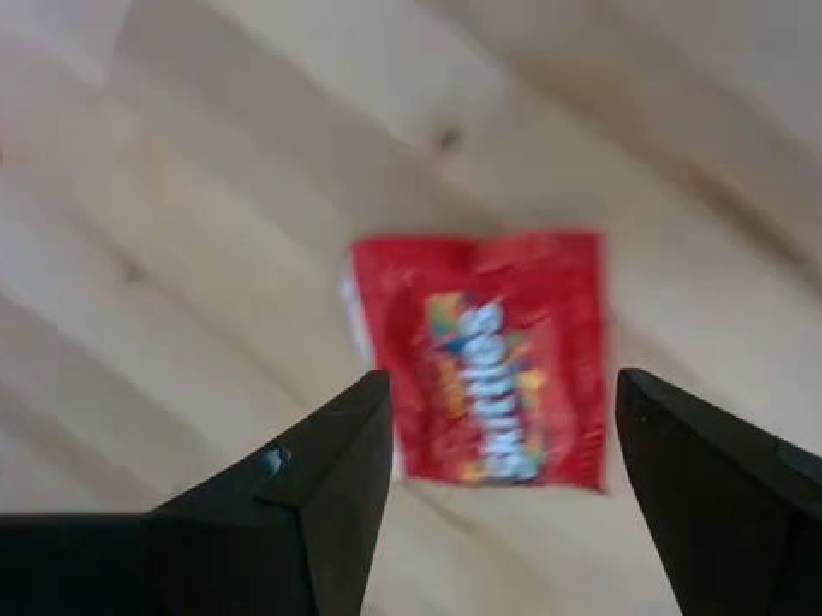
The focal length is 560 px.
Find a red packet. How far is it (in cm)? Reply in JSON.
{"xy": [478, 308], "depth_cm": 15.7}
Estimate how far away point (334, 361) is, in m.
0.184
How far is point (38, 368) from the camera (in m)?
0.222
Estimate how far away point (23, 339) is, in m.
0.218
